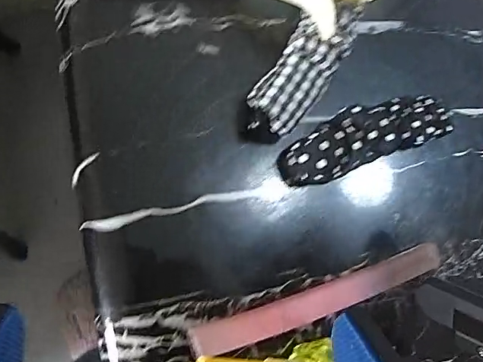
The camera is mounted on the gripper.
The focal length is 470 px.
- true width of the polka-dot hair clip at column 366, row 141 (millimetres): 31
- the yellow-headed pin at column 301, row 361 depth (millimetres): 183
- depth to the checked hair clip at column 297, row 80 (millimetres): 200
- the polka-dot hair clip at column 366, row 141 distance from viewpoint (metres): 0.22
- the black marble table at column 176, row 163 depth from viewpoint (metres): 0.21
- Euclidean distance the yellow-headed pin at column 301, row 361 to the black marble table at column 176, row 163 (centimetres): 10
